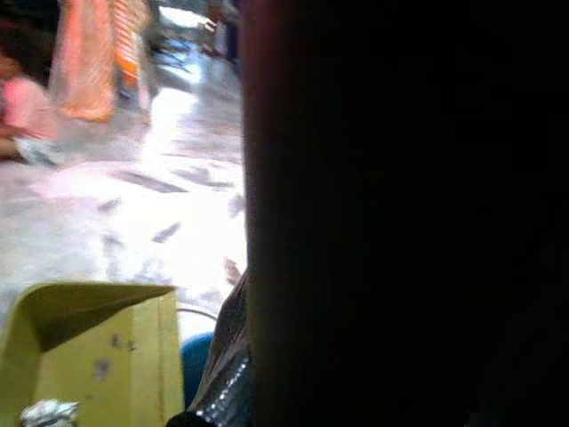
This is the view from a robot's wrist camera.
Query: What's the depth of the point at (x=66, y=400) in this frame?
Result: Around 55 centimeters
Query: Tell me the distance between the point at (x=66, y=400) and the point at (x=280, y=253).
Result: Around 66 centimeters
Query: Is it the point at (x=166, y=267) or the point at (x=280, y=253) that's closer to the camera?
Result: The point at (x=280, y=253)
Query: What's the camera depth reading for the point at (x=283, y=229)?
Result: Around 6 centimeters
Query: Am I right that the point at (x=201, y=282) is closer to the camera than the point at (x=338, y=286), or not? (Y/N)
Result: N
Query: Distance, the point at (x=338, y=286) to the point at (x=201, y=282)?
Result: Around 109 centimeters
Query: What's the camera's distance to the point at (x=290, y=330)?
Result: Around 6 centimeters
